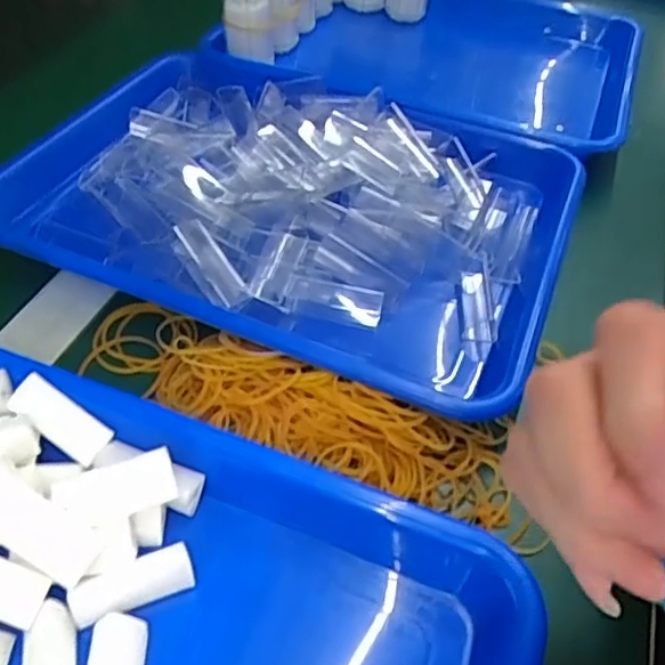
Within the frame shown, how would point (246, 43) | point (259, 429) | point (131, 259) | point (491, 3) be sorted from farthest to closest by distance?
point (491, 3) > point (246, 43) > point (131, 259) > point (259, 429)

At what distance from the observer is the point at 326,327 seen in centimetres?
37.3

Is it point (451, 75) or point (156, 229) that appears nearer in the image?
point (156, 229)

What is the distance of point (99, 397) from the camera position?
29.7 cm

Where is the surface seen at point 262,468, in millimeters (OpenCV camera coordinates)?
(-29, 56, 283)

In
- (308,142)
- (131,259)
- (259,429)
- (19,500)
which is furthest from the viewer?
(308,142)

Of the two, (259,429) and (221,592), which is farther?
(259,429)

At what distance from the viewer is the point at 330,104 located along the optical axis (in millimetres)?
468

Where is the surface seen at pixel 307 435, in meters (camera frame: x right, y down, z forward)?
(-0.011, 0.045, 0.300)

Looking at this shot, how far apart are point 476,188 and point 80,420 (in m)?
0.282

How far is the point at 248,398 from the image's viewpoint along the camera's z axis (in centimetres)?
30.9

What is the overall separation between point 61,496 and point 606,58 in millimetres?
591

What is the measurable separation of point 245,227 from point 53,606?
0.692 ft

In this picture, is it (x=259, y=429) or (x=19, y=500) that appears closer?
(x=19, y=500)

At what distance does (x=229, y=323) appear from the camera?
1.105ft

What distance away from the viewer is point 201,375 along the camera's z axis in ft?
1.042

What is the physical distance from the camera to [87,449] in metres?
0.288

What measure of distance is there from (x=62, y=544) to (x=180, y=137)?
0.915 ft

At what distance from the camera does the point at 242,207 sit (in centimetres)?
38.1

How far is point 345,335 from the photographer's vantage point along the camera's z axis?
0.374 meters

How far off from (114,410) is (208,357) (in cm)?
5.1

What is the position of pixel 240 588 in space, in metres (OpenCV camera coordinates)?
(-0.037, 0.102, 0.273)

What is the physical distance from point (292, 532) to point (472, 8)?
0.520 meters
